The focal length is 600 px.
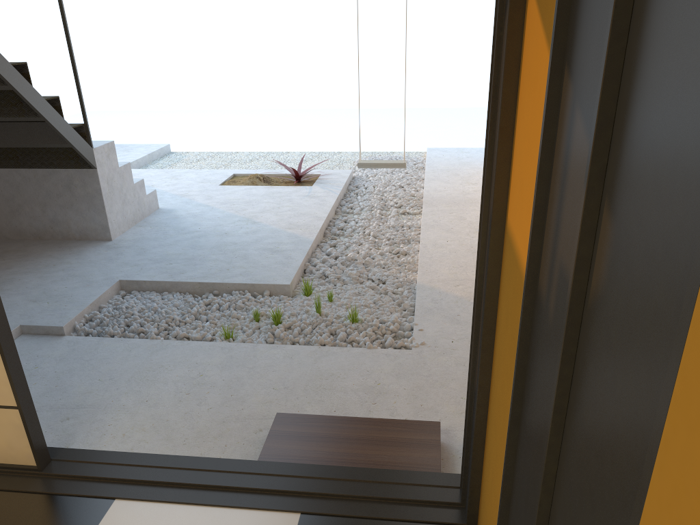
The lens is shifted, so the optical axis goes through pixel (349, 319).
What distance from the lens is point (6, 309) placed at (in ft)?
12.3

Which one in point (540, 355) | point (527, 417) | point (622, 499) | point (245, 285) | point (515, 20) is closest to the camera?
point (622, 499)

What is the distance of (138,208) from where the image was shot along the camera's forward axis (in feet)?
17.4

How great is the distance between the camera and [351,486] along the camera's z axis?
6.97ft

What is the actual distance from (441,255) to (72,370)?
8.78 feet

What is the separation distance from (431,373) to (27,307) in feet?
8.37

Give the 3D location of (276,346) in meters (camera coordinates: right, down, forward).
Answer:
(-0.41, 0.15, 3.36)

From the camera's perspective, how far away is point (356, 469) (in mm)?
2215

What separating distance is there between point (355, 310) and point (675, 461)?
315 centimetres

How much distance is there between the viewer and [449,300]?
3842 mm

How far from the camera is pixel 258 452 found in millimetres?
2534

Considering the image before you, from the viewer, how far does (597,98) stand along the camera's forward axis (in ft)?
2.30

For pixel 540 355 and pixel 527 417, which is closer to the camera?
pixel 540 355

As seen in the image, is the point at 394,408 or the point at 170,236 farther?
the point at 170,236

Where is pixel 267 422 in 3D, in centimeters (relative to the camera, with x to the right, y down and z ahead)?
(-37, 46, 273)

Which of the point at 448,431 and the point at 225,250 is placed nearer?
the point at 448,431

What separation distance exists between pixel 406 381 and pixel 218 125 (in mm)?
13678

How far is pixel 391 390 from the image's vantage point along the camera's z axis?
2.93 meters

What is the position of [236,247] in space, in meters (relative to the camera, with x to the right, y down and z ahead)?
(-0.87, -0.55, 4.66)

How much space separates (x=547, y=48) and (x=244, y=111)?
57.9 ft

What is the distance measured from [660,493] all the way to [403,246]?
4.44 metres

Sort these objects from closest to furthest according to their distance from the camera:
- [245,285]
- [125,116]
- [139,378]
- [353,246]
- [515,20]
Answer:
[515,20] < [139,378] < [245,285] < [353,246] < [125,116]

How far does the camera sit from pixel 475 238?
16.0ft
